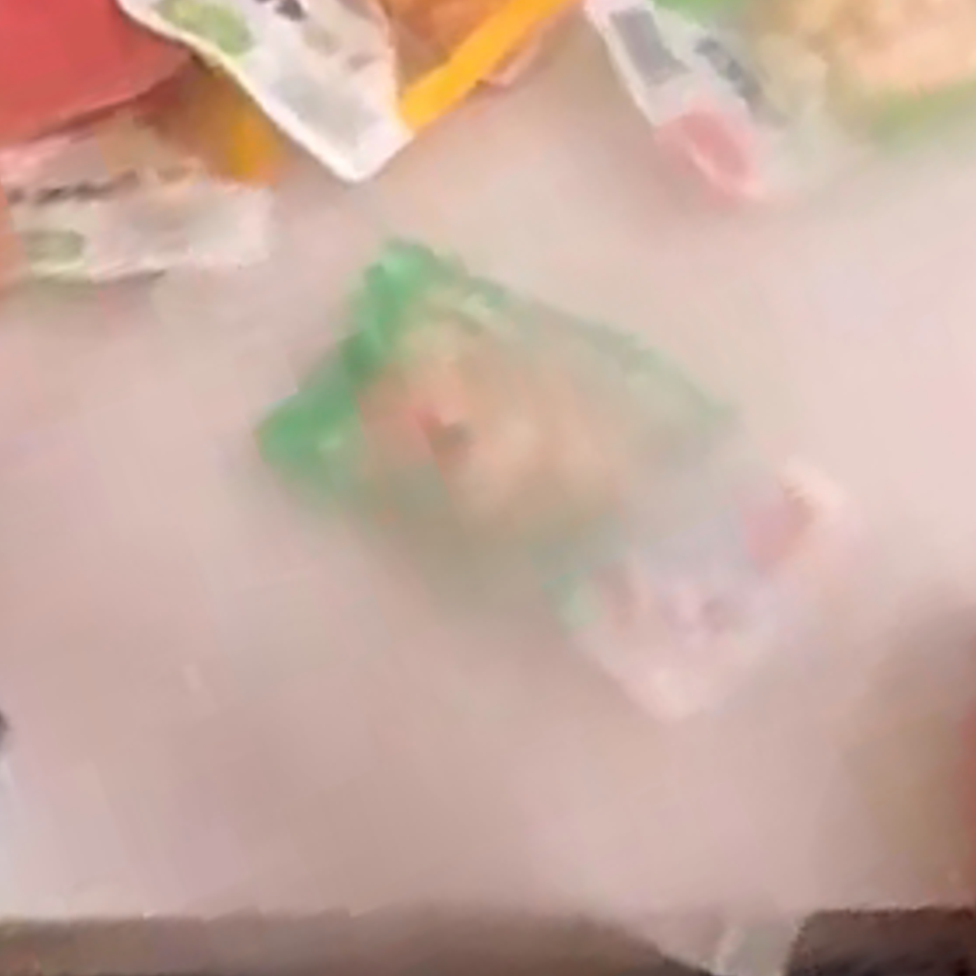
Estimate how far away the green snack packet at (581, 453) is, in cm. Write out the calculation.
Opposite edges: (340, 333), (793, 624)
True span ≈ 12.6 cm
Apparent span = sqrt((793 - 340)^2 + (624 - 333)^2) = 538 px
Focal length ≈ 2040 px
Depth = focal length * true span / apparent span = 2040 * 12.6 / 538 = 47.8 cm
